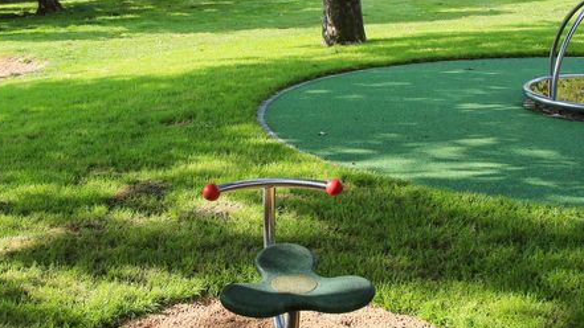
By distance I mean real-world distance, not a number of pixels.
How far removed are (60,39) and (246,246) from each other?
37.6 feet

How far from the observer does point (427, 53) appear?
10.4 metres

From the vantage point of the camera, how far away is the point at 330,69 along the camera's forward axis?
30.9 ft

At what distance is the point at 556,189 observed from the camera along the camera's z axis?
5274 mm

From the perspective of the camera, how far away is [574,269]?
4126 millimetres

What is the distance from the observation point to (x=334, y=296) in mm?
2874

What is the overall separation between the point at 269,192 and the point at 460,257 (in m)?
1.41

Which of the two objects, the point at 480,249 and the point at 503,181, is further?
the point at 503,181

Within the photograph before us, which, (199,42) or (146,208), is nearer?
(146,208)

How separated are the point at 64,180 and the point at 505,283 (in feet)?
9.91

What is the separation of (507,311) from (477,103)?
4134 mm

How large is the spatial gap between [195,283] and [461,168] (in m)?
2.40

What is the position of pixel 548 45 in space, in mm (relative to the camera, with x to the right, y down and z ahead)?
(3240, -1508, 10765)

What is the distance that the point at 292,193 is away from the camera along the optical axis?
208 inches

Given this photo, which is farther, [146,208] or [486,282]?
[146,208]

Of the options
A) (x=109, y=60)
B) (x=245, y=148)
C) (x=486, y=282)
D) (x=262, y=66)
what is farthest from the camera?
(x=109, y=60)

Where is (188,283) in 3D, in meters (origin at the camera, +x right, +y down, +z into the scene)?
(-0.49, 0.56, 4.03)

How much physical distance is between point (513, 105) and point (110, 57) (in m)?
6.85

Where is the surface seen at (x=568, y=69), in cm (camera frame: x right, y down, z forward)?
(303, -105, 938)

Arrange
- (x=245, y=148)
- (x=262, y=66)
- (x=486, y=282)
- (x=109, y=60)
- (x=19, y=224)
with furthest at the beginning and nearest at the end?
(x=109, y=60)
(x=262, y=66)
(x=245, y=148)
(x=19, y=224)
(x=486, y=282)

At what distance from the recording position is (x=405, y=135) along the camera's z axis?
6.63 metres

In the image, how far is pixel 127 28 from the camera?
16.6 meters

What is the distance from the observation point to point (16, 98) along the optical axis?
8.63 meters
